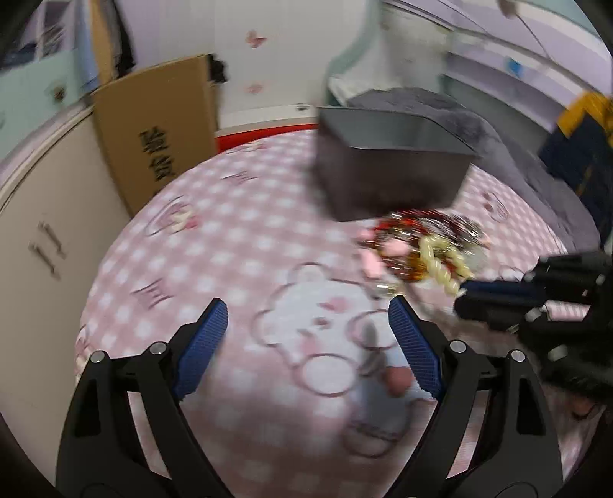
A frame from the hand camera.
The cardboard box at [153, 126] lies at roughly 63.1 centimeters from the camera.
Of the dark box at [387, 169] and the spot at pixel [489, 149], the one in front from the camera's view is the dark box at [387, 169].
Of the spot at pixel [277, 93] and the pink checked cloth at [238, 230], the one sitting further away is the spot at pixel [277, 93].
